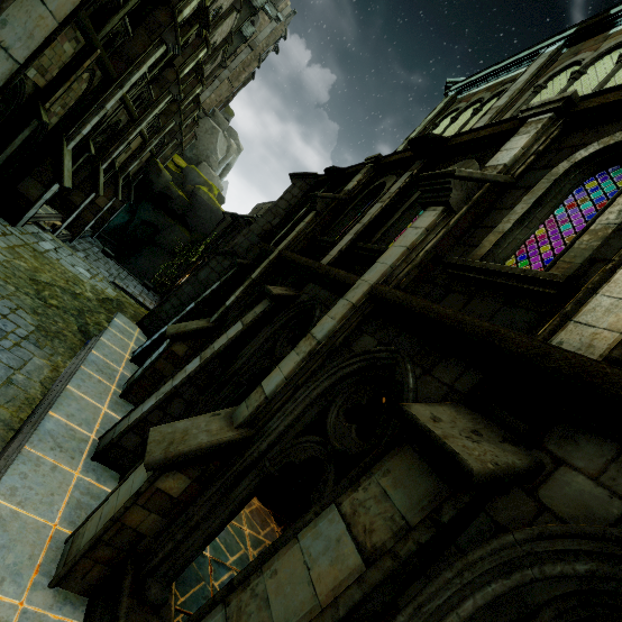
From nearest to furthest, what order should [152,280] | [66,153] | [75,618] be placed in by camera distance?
[75,618] → [66,153] → [152,280]

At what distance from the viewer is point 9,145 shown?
1024cm

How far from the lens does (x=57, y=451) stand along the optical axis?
5.94 m

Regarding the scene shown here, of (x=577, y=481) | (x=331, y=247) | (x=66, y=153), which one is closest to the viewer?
(x=577, y=481)

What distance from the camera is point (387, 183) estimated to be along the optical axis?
8.42 meters

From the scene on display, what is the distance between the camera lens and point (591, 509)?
197 centimetres

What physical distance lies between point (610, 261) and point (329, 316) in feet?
9.67

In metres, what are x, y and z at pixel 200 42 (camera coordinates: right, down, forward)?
(-5.79, -13.91, 18.66)

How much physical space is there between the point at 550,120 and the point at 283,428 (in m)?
5.35

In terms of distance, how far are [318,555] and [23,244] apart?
15052 millimetres

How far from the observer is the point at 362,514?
2.45 m

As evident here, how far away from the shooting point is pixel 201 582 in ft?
17.4

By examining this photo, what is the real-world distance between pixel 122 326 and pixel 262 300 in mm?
7944

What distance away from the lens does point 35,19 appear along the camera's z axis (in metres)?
3.53

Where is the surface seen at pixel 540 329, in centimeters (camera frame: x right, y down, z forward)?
(196, 16, 319)

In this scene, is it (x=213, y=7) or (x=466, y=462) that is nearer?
(x=466, y=462)

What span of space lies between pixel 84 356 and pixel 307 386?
773cm

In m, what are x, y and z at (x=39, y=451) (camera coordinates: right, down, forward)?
(-4.48, 2.32, 5.65)

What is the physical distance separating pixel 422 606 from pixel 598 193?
7.51m

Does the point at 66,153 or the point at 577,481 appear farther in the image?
the point at 66,153

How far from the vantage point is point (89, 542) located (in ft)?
13.9

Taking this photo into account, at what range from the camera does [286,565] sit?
249 centimetres

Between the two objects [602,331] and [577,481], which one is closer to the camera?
[577,481]
